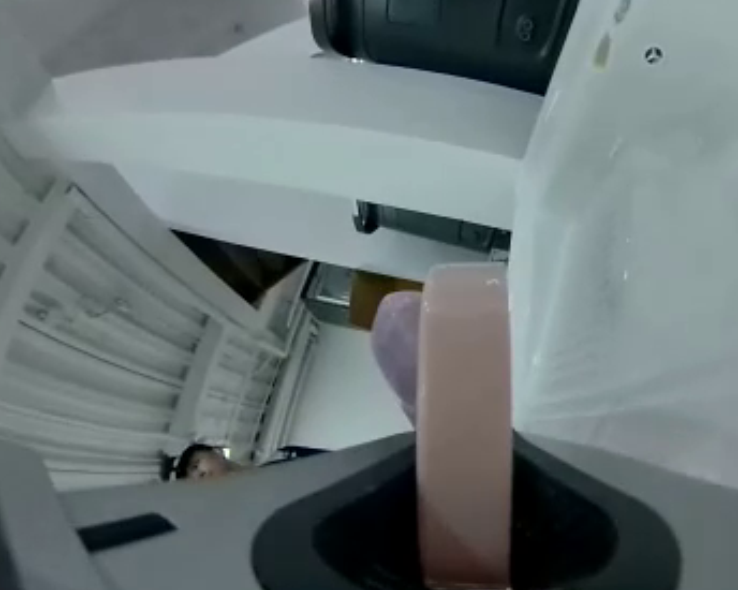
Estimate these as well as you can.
What's the depth of pixel (215, 243) in this frame? [centimetres] Return JSON.
Answer:
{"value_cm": 259.8}
distance camera pixel (213, 327)
[centimetres] Return JSON.
Answer:
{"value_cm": 291.2}
Please determine how far apart pixel (213, 327) and pixel (599, 93) are. [centimetres] Return JSON.
Answer:
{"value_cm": 315.0}
